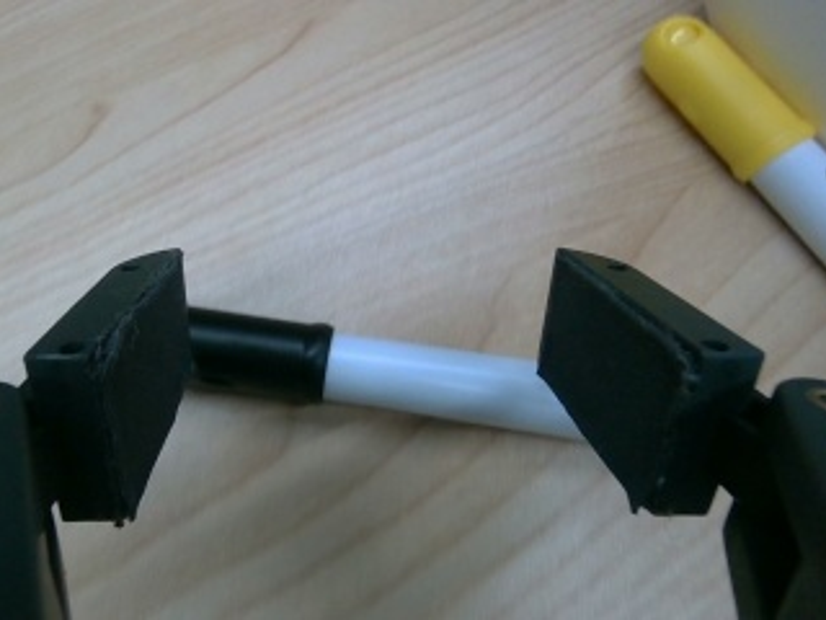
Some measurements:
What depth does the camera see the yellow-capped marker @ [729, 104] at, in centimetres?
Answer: 13.6 cm
